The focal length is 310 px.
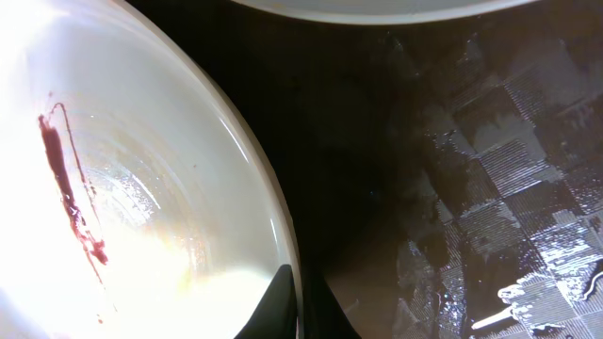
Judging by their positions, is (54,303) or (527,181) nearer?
(527,181)

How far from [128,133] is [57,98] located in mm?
32

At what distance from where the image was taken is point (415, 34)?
7.4 cm

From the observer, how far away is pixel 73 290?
134 millimetres

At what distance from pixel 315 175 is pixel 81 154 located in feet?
0.29

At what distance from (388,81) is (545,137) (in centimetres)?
3.9

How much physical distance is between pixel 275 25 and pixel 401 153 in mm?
49

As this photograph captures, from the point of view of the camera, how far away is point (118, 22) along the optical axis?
96 mm

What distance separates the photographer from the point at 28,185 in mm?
127

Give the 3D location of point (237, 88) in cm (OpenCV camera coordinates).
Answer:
(-1.8, -2.4, 9.2)

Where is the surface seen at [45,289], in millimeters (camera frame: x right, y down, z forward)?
(-117, 56, 140)

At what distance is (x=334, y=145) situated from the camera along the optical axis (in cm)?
8.7

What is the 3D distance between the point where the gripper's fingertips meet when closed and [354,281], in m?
0.02

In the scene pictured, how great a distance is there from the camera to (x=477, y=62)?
0.07 m

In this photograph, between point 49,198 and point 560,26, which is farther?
point 49,198

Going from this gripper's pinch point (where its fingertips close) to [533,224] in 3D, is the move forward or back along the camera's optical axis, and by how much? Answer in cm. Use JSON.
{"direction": "back", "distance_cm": 1.8}

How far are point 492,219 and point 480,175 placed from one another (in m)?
0.01

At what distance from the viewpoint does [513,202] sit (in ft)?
0.25

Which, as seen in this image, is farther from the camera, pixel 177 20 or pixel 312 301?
pixel 177 20

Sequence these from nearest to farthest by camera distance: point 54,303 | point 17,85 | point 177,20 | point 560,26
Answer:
point 560,26 → point 177,20 → point 17,85 → point 54,303

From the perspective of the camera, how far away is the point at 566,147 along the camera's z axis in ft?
0.23

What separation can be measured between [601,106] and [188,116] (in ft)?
0.35

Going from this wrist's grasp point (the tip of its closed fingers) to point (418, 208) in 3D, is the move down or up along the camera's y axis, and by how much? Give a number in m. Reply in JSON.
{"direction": "up", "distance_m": 0.024}

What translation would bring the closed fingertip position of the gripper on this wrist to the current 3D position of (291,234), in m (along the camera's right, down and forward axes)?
(-0.002, -0.014, 0.002)

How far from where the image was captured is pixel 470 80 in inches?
2.86

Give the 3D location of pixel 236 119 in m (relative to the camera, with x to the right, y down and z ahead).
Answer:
(-0.019, -0.015, 0.093)

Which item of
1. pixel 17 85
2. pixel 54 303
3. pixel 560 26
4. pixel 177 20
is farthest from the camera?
pixel 54 303
